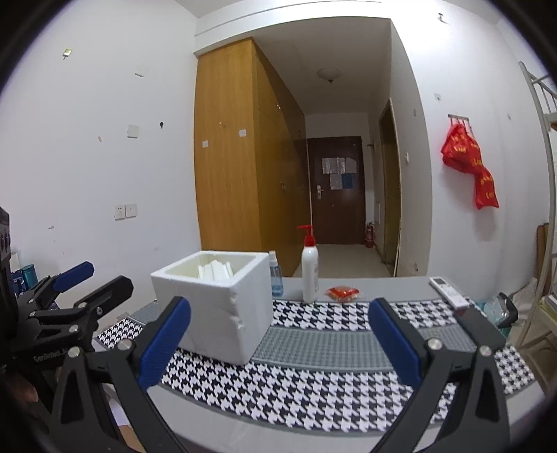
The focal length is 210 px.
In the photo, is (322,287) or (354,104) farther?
(354,104)

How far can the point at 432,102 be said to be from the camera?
3.182 ft

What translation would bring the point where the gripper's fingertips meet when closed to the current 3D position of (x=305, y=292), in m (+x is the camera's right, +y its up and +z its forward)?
(0.068, -0.106, 0.403)

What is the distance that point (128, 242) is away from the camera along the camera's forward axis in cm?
110.4

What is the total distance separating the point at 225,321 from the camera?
30.4 centimetres

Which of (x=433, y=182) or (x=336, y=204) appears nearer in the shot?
(x=433, y=182)

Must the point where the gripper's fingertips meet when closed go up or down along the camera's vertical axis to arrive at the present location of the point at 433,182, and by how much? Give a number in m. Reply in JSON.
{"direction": "up", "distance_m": 0.400}

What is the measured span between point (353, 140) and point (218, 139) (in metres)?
2.89

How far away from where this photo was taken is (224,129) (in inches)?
61.76

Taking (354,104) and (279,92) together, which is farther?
(354,104)

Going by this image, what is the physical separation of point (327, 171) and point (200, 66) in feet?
9.54

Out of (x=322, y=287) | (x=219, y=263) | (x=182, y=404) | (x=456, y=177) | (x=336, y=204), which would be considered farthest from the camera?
(x=336, y=204)

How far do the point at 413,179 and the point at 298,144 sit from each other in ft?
6.82

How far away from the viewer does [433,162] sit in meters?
1.08

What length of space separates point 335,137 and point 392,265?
252.8 centimetres

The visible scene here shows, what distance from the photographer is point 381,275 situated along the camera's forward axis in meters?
2.42

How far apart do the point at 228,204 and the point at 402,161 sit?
1.69 m

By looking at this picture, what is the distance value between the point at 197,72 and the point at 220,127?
0.76 meters

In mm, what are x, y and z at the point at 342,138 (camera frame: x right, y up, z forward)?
(1201, 1858, 3597)

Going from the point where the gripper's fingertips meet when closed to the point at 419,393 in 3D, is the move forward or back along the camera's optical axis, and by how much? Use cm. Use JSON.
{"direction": "back", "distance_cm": 8.7}

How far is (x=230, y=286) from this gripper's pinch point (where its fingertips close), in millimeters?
179

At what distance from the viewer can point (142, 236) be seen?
1.22 meters

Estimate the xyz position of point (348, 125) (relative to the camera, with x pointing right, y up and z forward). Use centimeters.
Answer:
(132.3, 212.5, 350.8)

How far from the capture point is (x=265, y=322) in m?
0.42

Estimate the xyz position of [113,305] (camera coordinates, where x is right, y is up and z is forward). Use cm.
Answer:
(-11.7, -4.8, 11.1)

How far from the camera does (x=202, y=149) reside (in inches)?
65.45

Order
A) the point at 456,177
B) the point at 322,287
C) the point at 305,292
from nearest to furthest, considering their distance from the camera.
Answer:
the point at 305,292 < the point at 322,287 < the point at 456,177
